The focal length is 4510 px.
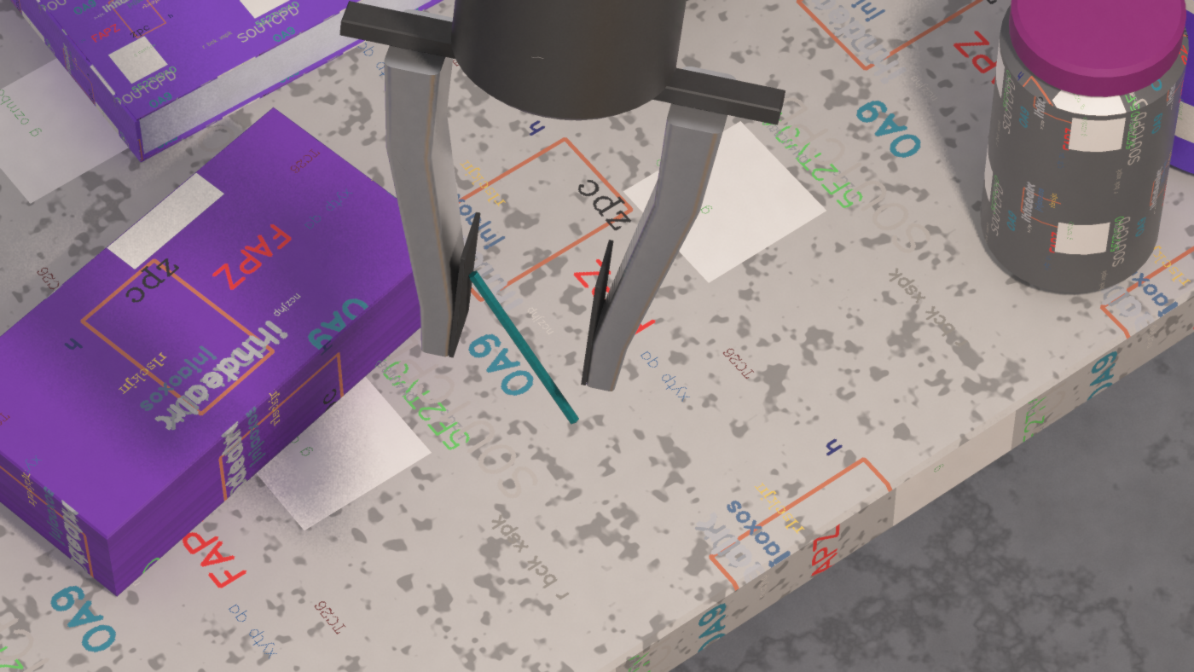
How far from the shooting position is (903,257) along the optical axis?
1.672 m

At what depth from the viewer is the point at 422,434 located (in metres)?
1.627

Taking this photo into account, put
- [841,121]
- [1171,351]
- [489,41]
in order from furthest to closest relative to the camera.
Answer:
[1171,351] > [841,121] > [489,41]

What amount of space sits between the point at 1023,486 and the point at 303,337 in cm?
107.9

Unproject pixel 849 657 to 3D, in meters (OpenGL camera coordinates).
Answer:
(0.143, -0.182, -2.554)

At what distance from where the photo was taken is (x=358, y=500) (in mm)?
1611

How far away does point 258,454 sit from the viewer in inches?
63.39

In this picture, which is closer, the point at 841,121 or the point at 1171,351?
the point at 841,121

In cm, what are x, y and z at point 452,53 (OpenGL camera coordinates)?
(-4.2, 8.3, -131.7)

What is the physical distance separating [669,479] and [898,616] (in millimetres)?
971

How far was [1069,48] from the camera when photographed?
1.560m

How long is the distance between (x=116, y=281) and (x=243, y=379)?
0.064m

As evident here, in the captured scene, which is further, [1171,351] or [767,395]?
[1171,351]

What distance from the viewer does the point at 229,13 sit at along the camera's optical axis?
1707 millimetres

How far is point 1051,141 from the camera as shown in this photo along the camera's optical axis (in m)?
1.586

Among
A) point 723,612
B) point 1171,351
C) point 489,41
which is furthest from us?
point 1171,351

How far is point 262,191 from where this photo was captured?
1642mm

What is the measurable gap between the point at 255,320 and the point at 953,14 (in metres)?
0.313

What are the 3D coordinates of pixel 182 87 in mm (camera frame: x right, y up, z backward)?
(-155, 93, -1686)

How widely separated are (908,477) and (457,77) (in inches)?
9.68

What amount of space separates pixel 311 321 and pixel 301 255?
1.16 inches

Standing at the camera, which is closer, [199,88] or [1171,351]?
[199,88]

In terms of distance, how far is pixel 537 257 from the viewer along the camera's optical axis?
1672 millimetres
